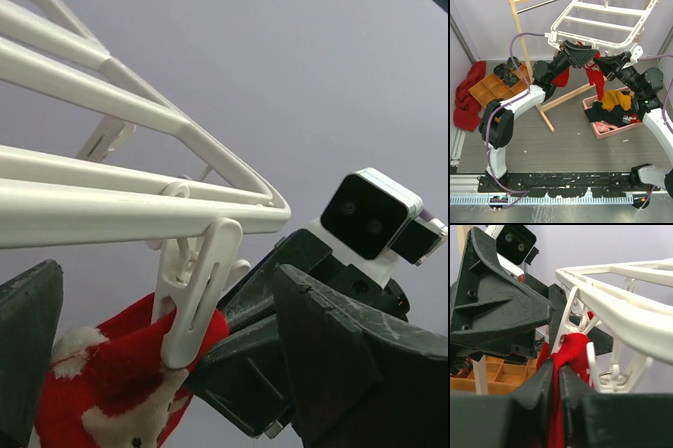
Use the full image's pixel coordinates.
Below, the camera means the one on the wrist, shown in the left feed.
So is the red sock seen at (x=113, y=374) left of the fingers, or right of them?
left

